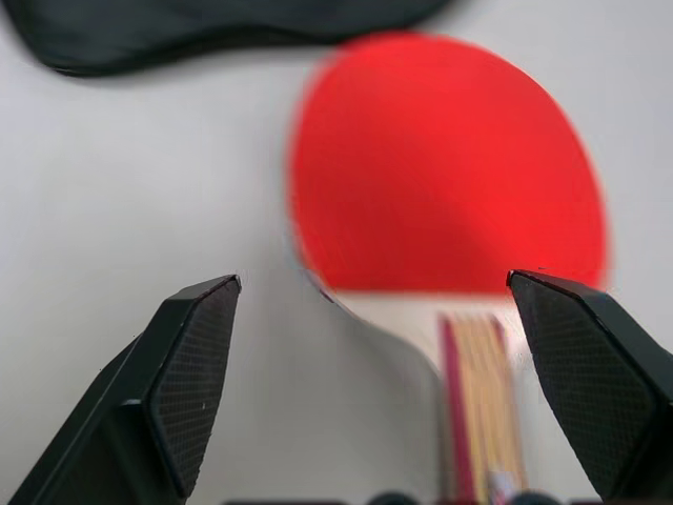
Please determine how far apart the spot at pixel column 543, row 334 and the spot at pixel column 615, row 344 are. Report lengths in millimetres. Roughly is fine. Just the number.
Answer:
24
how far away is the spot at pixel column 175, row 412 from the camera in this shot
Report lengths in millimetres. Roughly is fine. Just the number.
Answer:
66
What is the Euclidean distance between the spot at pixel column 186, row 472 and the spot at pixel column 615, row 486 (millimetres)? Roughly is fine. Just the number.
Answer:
70
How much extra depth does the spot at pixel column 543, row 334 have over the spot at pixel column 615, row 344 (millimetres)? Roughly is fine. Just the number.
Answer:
24
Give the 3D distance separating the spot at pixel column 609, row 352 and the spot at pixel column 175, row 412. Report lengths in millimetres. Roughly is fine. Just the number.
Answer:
71
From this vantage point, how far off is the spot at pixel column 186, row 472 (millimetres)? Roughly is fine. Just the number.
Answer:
70
